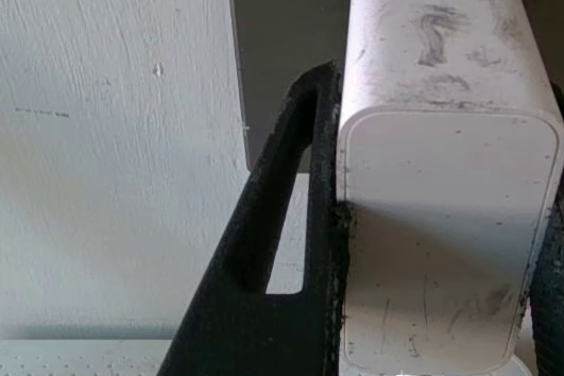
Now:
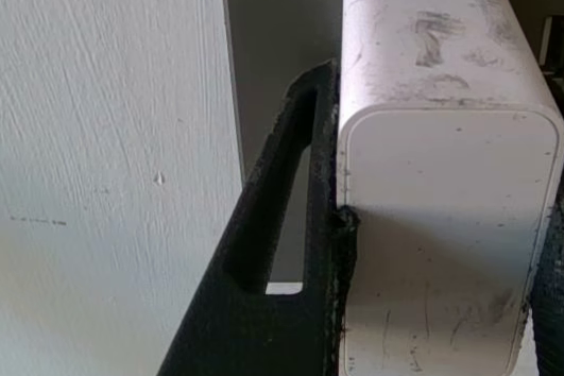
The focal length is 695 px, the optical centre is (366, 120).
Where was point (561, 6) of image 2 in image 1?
out of view
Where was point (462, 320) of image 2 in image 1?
moved
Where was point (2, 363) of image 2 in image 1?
[9, 256]
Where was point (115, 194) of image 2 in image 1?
[115, 85]
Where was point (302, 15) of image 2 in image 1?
out of view
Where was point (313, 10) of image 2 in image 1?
out of view
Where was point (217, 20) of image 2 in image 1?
out of view
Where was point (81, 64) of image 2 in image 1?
out of view
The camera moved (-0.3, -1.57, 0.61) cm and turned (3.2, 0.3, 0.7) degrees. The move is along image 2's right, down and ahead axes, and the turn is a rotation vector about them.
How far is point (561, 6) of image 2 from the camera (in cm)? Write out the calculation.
Same point in image 1: out of view, so can't triangulate
Depth by eye ≈ 12.8 cm
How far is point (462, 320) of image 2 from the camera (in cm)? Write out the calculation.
Same point in image 1: it moved, so can't triangulate
Depth by eye ≈ 11.2 cm
